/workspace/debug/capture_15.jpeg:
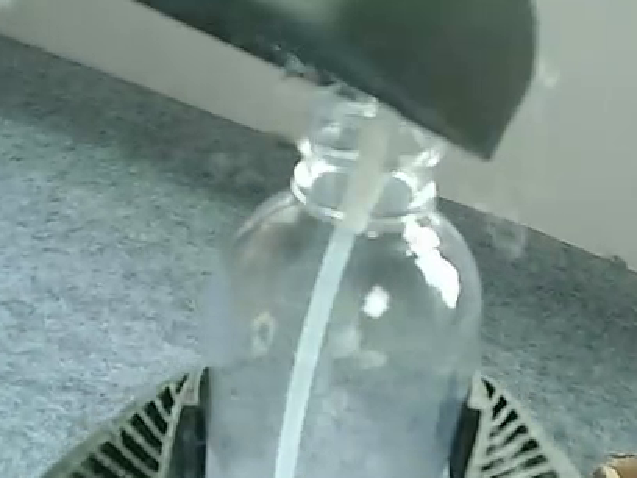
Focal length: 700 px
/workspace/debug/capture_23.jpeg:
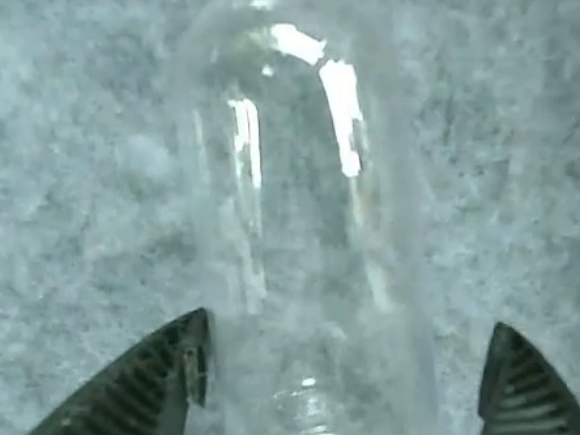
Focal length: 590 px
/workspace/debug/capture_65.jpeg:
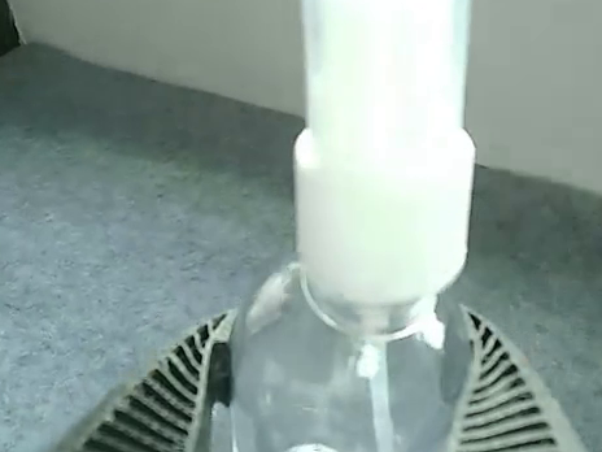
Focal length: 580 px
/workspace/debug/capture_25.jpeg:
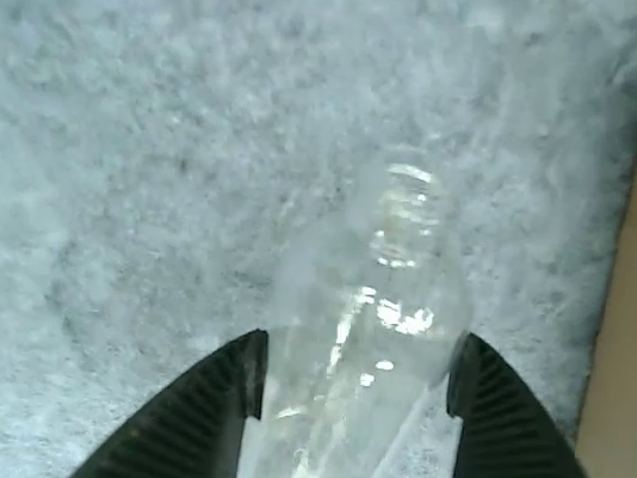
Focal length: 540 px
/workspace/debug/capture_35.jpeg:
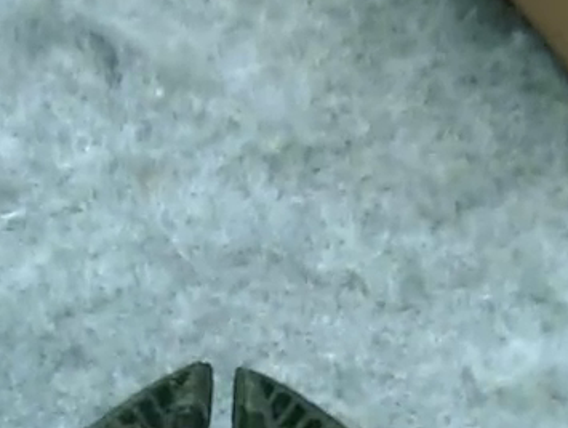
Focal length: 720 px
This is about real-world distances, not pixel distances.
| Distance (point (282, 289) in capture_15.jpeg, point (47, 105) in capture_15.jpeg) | 46.2 cm |
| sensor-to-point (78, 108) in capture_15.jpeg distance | 50.9 cm |
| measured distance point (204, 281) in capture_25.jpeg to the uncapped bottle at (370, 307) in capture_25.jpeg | 4.8 cm |
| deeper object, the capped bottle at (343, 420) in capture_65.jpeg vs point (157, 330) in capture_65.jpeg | point (157, 330) in capture_65.jpeg |
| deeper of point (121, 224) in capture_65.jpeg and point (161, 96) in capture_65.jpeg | point (161, 96) in capture_65.jpeg |
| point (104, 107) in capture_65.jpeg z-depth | 59.5 cm |
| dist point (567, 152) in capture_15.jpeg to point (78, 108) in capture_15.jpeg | 33.7 cm |
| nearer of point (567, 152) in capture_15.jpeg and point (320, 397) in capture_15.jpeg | point (320, 397) in capture_15.jpeg |
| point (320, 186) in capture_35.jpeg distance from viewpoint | 14.3 cm |
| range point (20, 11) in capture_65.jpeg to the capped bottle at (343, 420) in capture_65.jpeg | 74.4 cm |
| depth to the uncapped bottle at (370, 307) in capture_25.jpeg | 14.3 cm |
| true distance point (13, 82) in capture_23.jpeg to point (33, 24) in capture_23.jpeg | 1.3 cm |
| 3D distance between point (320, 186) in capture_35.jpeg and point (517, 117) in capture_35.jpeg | 4.1 cm |
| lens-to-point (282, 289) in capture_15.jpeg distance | 9.3 cm |
